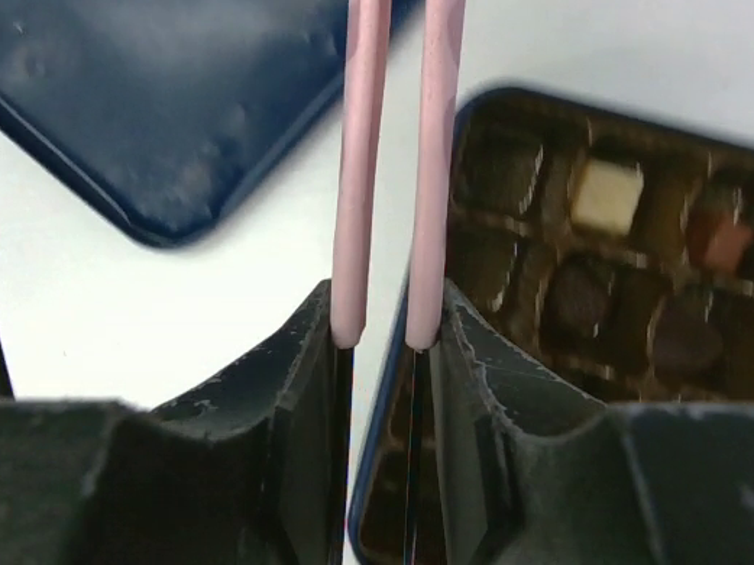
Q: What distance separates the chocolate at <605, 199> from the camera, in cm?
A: 23.0 cm
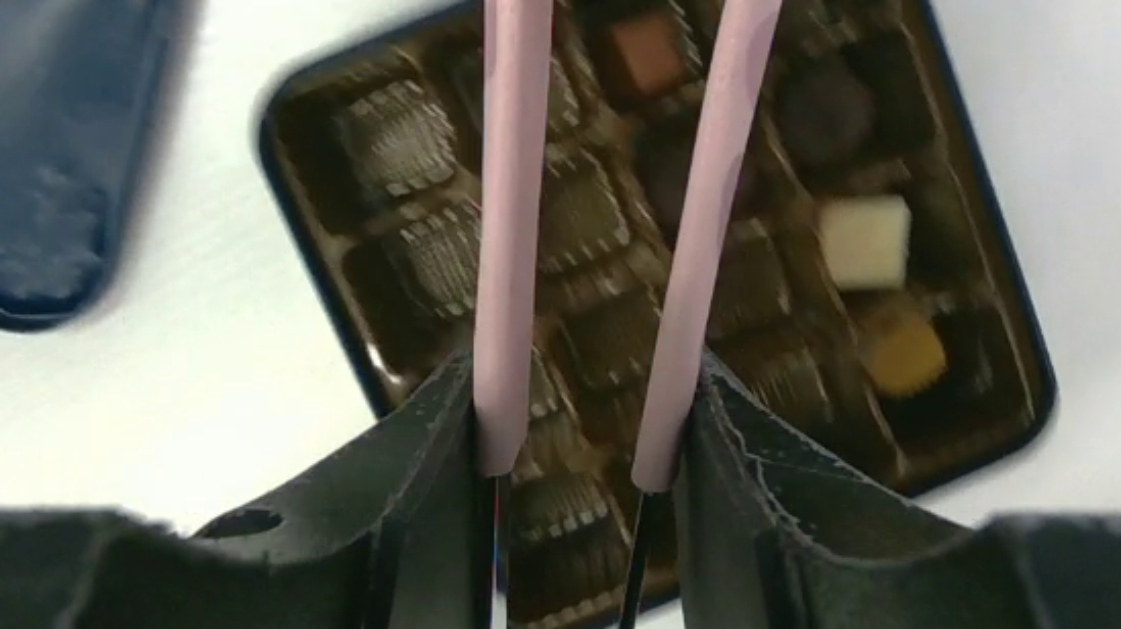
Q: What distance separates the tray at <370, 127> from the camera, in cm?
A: 25.1 cm
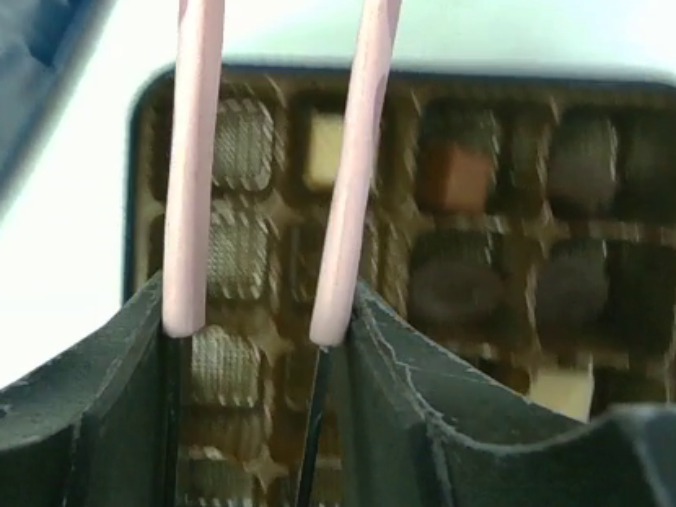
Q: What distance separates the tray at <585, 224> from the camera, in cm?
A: 23.2 cm
